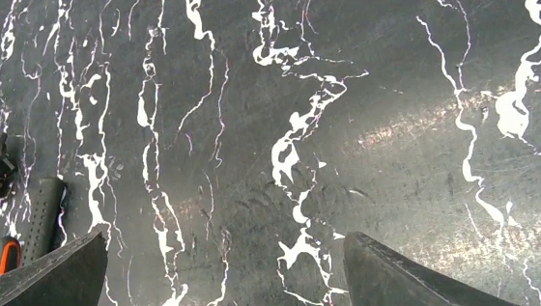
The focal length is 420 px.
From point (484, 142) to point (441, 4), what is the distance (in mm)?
76

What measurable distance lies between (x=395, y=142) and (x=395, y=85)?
0.030m

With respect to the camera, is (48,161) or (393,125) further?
(48,161)

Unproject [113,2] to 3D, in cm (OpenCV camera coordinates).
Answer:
(-14.0, -13.3, 36.9)

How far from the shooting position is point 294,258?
0.211 metres

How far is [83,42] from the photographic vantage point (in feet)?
1.219

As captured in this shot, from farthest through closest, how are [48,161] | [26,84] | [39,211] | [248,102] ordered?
[26,84] > [48,161] > [39,211] > [248,102]

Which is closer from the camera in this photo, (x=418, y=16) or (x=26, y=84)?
(x=418, y=16)

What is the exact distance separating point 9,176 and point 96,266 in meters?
0.296

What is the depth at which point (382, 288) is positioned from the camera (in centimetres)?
11.4

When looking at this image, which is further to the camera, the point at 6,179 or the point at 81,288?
the point at 6,179

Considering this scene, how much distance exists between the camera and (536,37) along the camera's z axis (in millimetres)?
197

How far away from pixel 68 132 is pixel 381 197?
26.3 centimetres

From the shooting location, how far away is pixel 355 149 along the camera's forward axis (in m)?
0.216

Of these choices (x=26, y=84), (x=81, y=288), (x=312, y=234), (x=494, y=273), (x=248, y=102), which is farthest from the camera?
(x=26, y=84)

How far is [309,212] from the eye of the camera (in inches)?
8.50

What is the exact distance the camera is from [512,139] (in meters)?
0.186

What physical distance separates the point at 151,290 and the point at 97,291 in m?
0.121

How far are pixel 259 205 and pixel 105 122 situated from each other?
0.160 metres

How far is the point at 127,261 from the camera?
0.261 m

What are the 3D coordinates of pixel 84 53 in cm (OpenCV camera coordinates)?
(-16.6, -8.8, 36.5)

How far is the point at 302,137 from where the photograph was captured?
233mm

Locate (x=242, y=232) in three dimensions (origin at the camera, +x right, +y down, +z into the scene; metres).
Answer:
(-0.016, 0.044, 0.230)
